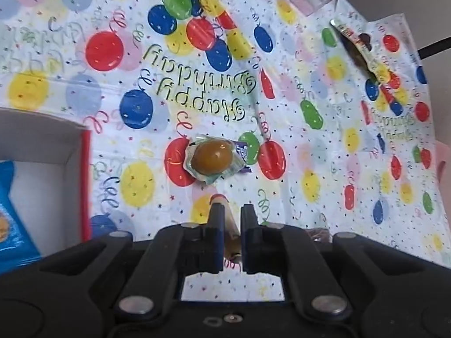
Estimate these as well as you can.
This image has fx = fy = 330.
If a sideways scanning beam hits the blue packet seen at [2, 246] after the brown egg seen at [212, 157], is it travelling toward the right or left?

left

If y grows downward from the top of the photo, does the blue packet seen at [2, 246] have a bigger y than the brown egg seen at [212, 157]?

yes

Would the test x > width / 2 evaluate to true for the blue packet seen at [2, 246]?

no

Turn the image a quarter turn anticlockwise: which of the brown egg seen at [212, 157] or the blue packet seen at [2, 246] is then nearer the right-hand edge?

the blue packet

